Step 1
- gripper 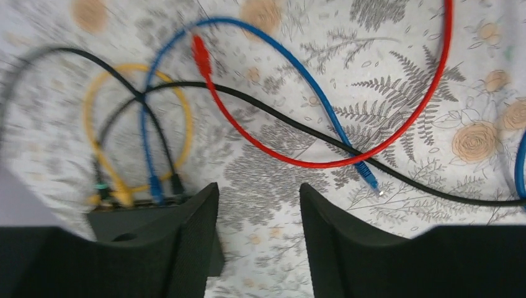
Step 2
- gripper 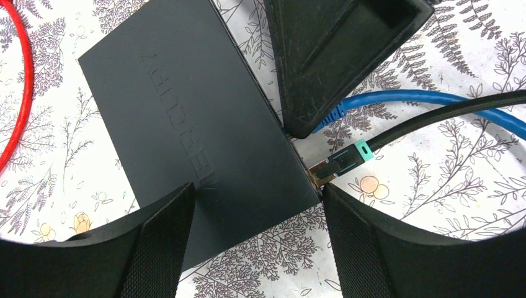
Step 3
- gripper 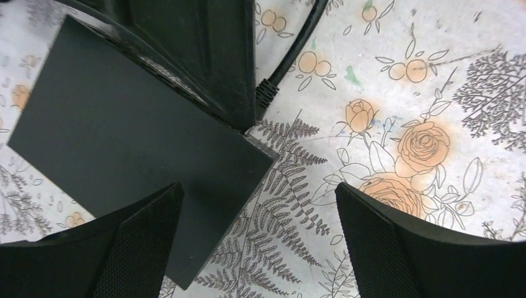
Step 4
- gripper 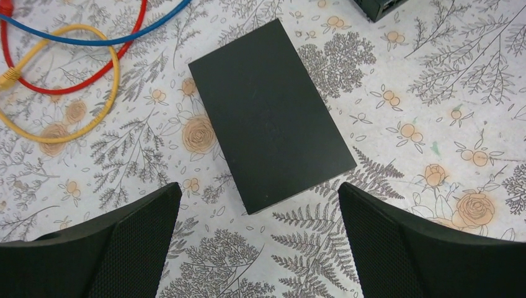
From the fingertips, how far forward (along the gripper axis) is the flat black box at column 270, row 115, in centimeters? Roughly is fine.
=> approx. 10 centimetres
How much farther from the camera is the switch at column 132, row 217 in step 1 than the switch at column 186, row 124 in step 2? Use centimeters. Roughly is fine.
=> 16 centimetres
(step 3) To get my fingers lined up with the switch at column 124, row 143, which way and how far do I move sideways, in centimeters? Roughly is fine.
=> 8 centimetres to the left
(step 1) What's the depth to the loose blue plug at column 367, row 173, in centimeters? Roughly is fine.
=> approx. 27 centimetres
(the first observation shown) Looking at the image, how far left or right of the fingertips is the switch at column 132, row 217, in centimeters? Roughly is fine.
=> 15 centimetres to the left
